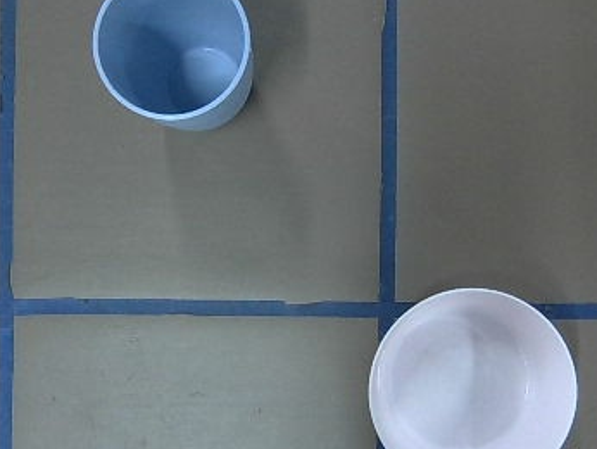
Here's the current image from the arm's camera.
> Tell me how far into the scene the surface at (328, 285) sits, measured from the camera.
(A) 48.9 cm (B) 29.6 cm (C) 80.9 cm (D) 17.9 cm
A
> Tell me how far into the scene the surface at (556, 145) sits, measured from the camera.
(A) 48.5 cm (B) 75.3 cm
A
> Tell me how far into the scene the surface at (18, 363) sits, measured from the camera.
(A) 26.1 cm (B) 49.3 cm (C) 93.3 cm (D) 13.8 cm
B
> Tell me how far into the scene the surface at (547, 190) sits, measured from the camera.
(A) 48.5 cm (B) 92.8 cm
A
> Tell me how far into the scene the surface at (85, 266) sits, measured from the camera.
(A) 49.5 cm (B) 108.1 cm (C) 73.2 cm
A
